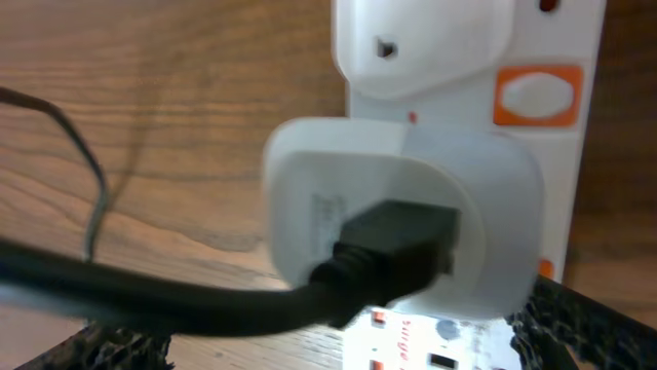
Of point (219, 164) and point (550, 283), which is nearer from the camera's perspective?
point (550, 283)

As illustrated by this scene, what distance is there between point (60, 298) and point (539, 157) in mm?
102

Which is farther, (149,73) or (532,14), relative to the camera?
(149,73)

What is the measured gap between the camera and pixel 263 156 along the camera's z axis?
0.509 ft

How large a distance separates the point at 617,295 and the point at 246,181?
0.488 feet

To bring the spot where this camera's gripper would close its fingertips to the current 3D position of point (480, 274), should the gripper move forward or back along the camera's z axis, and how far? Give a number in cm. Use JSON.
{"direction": "back", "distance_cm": 2.8}

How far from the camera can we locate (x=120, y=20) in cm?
17.7

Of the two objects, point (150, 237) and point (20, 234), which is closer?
point (150, 237)

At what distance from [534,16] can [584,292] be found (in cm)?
9.0

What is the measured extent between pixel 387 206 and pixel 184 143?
142 mm

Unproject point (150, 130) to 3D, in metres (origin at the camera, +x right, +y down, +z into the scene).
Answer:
(-0.097, -0.030, 0.184)

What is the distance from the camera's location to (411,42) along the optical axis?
9.2 cm

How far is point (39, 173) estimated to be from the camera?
0.790 feet

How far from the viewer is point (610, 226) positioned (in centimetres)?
10.4

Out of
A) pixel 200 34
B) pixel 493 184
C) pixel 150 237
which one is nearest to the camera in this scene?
pixel 493 184

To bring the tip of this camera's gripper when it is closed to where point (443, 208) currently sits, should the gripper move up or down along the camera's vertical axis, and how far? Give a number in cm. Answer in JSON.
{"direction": "up", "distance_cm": 3.0}

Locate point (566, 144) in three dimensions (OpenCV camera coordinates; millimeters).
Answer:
(64, -10, 87)

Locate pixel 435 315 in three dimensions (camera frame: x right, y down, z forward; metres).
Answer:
(0.025, 0.030, 0.076)

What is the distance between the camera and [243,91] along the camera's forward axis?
153 mm

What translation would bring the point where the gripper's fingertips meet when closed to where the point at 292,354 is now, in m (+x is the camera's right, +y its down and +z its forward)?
(-0.017, 0.053, 0.077)

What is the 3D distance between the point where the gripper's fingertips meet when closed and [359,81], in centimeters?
6.6

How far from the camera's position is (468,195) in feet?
0.213

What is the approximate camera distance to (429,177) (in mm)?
67

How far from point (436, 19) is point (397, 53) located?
1.3 centimetres

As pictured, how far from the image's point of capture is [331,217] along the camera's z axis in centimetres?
7.9

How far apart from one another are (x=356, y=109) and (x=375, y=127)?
0.096 ft

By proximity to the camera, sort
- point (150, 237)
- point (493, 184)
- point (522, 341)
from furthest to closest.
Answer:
point (150, 237), point (522, 341), point (493, 184)
